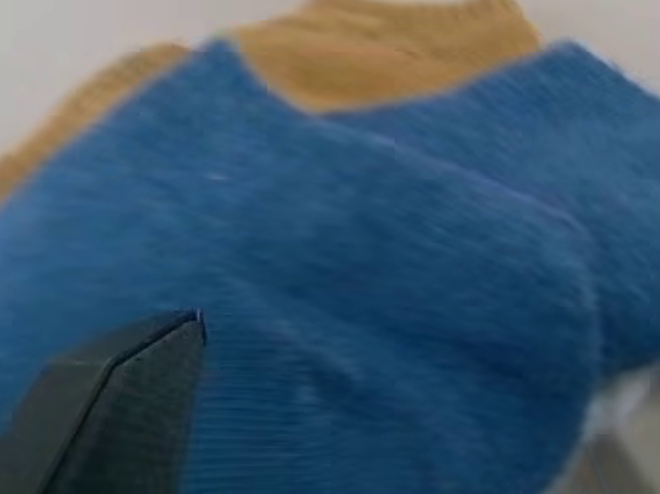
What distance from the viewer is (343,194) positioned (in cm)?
12.5

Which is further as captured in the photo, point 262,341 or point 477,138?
point 477,138

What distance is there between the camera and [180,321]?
0.10m

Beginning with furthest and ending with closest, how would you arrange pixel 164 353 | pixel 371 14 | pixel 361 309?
pixel 371 14 > pixel 361 309 > pixel 164 353

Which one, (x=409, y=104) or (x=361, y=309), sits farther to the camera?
(x=409, y=104)

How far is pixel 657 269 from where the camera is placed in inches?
4.89

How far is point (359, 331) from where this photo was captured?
0.12 metres

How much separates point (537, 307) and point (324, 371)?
32 mm

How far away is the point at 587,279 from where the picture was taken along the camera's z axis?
0.382 feet

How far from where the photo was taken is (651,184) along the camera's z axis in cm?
14.4

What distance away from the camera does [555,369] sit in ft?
0.37

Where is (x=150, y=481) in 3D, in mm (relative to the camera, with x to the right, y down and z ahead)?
(-18, 24, 81)

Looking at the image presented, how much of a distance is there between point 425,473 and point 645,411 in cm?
4.4

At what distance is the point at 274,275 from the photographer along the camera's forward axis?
121mm

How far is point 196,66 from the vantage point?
0.493 ft

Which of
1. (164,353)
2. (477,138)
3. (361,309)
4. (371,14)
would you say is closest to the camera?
(164,353)

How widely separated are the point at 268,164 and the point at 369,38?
0.09 m

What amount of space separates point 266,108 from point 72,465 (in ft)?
0.28

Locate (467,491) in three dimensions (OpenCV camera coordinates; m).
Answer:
(0.019, 0.034, 0.105)

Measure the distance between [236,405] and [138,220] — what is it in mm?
38

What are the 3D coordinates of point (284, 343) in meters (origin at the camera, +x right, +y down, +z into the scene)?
(-0.007, 0.014, 0.114)

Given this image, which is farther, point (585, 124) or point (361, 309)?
point (585, 124)

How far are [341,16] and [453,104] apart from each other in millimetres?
63
